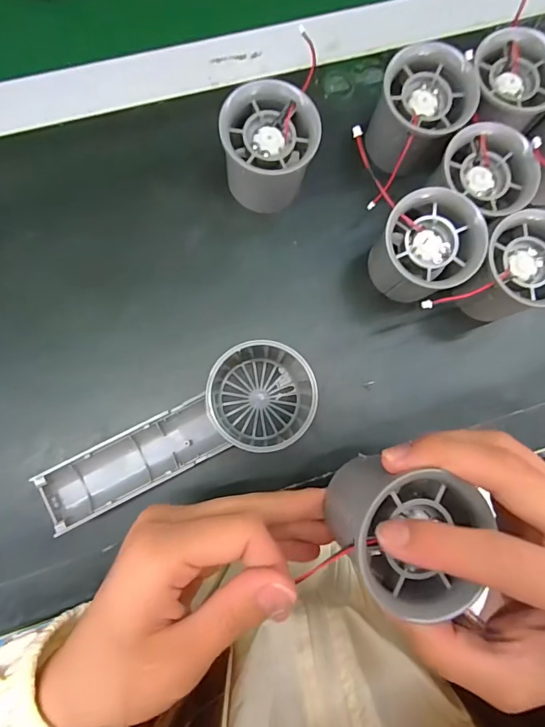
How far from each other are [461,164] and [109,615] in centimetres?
29.0

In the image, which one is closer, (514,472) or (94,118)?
(514,472)

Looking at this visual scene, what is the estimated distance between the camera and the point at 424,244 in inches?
9.56

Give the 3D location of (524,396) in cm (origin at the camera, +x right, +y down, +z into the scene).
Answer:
(17.0, 2.2, 28.1)

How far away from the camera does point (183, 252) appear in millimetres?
279

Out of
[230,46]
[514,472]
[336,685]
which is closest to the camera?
[514,472]

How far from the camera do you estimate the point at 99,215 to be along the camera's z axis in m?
0.275

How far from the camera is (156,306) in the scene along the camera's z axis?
10.79 inches

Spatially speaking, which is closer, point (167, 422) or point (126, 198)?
point (167, 422)

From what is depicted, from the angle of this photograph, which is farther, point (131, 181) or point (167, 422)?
point (131, 181)

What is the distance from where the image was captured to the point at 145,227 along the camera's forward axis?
0.278m

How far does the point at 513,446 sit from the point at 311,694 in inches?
6.74

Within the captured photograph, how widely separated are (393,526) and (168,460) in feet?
0.439

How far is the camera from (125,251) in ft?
0.901

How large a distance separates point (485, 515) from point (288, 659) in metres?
0.148

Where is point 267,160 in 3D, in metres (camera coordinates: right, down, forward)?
(-0.003, -0.119, 0.244)

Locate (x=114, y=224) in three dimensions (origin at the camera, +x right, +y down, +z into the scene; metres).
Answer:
(-0.104, -0.092, 0.276)

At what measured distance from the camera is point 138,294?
0.896 feet

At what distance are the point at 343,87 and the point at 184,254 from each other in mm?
166

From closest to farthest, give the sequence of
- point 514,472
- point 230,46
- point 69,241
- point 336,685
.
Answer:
1. point 514,472
2. point 336,685
3. point 69,241
4. point 230,46

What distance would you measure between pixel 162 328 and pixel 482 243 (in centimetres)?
19.9

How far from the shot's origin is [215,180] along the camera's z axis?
28.4 centimetres

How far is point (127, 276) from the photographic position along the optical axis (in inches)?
10.77
